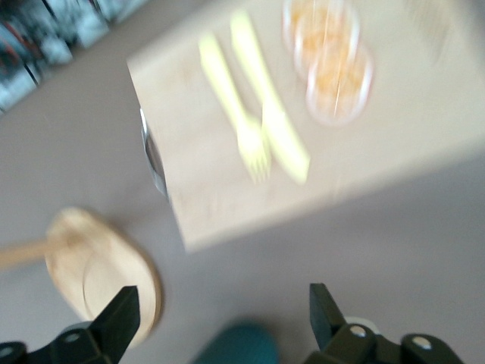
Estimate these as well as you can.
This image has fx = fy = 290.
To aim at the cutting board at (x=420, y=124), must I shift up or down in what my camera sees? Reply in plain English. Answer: Per the wrist feed, pointing the jaws at the cutting board at (x=420, y=124) needs a move up.
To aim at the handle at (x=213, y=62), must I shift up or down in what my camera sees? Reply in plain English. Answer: Per the wrist feed, pointing the jaws at the handle at (x=213, y=62) needs a move up.
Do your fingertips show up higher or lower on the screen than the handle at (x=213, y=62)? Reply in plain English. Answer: In the photo, the fingertips appear lower than the handle at (x=213, y=62).
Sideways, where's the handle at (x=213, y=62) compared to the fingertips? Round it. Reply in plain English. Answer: The arm's lateral step to align the jaws with the handle at (x=213, y=62) is 2 centimeters left.
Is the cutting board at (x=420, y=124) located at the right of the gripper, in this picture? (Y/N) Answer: Y
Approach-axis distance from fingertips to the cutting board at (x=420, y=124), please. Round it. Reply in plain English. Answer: The remaining forward travel before the fingers are even with the cutting board at (x=420, y=124) is 10 centimeters.
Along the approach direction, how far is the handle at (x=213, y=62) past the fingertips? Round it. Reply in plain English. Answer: Only counting the approach direction, the handle at (x=213, y=62) is forward of the fingertip plane by 18 centimeters.
